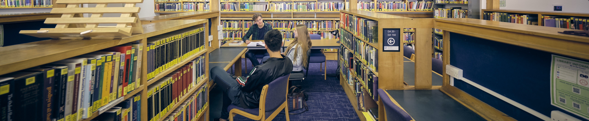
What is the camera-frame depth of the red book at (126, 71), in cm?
115.4
